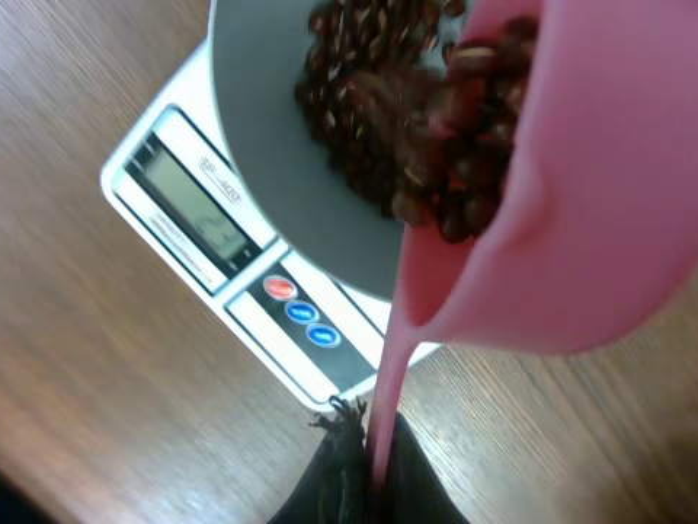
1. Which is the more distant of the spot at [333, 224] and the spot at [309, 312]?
The spot at [309, 312]
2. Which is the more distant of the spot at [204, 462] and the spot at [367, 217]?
The spot at [204, 462]
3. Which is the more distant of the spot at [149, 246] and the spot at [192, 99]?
The spot at [149, 246]
